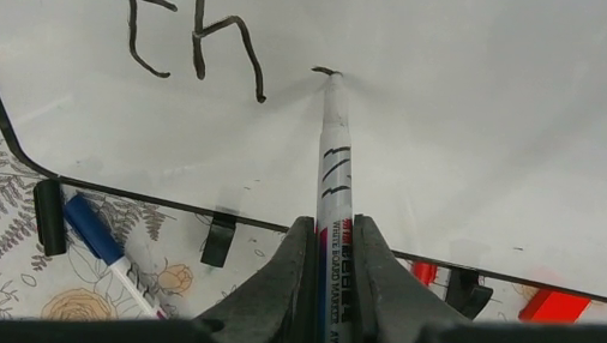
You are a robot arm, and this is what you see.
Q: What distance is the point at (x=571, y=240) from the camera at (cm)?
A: approximately 26 cm
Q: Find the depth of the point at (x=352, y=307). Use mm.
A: approximately 105 mm
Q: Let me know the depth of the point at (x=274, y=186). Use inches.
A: approximately 10 in
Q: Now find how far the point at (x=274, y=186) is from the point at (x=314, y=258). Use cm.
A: approximately 14 cm
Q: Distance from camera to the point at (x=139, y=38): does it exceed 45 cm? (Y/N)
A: N
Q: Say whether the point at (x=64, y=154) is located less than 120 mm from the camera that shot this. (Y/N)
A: N
